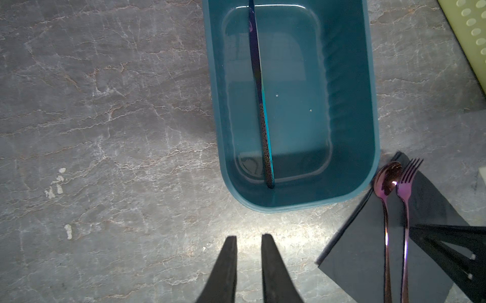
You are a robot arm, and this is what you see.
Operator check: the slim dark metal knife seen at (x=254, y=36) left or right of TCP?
Right.
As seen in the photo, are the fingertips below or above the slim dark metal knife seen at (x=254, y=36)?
Below.
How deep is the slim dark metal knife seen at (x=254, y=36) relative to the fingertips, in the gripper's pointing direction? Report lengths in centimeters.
19.6 centimeters.
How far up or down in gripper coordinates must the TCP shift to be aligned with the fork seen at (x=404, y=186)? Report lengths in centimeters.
Down 7.1 centimeters.
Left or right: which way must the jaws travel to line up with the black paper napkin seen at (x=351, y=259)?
Right.
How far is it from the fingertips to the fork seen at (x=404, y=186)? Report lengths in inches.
11.1 inches.
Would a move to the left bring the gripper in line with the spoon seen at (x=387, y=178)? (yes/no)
No.
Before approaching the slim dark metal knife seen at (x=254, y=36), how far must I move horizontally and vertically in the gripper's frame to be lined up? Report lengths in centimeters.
Right 1.3 centimeters; up 11.1 centimeters.
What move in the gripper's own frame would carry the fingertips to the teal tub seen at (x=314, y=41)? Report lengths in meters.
Right 0.096 meters; up 0.106 meters; forward 0.205 meters.
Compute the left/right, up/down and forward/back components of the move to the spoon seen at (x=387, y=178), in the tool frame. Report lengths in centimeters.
Right 19.3 centimeters; down 4.9 centimeters; forward 12.5 centimeters.
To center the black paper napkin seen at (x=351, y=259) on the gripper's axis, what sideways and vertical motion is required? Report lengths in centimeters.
Right 15.3 centimeters; down 15.3 centimeters.
